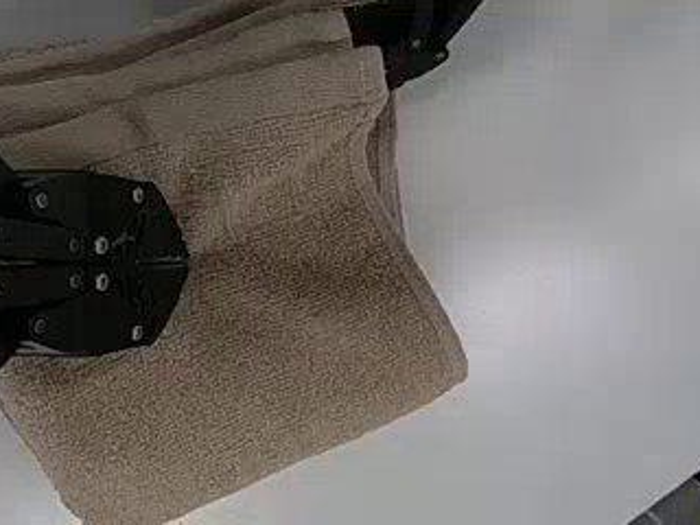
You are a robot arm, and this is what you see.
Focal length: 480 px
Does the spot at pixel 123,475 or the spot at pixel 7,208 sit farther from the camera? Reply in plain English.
It's the spot at pixel 123,475.
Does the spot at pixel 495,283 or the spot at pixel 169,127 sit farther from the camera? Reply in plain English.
It's the spot at pixel 495,283.
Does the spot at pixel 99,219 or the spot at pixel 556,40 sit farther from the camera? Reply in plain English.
It's the spot at pixel 556,40.
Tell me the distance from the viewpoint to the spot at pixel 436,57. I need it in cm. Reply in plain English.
Its depth is about 22.1 cm.
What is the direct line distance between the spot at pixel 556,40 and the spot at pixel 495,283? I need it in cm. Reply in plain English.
It's about 14.0 cm.
